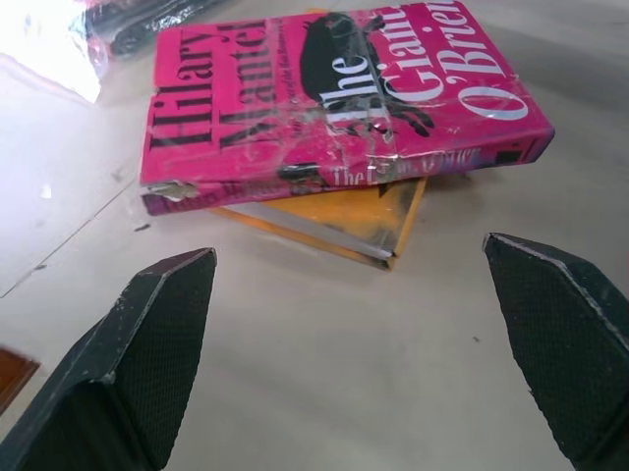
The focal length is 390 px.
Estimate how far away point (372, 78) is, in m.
0.214
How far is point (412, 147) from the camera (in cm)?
18.5
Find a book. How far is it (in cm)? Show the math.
Pixel: (282, 107)
Edges: (147, 121), (519, 83)
Apparent size = sqrt((519 - 147)^2 + (121 - 83)^2) = 374 px
Real size: about 19.8 cm
Depth = focal length * real size / apparent size = 390 * 19.8 / 374 = 20.6 cm
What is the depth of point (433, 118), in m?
0.194
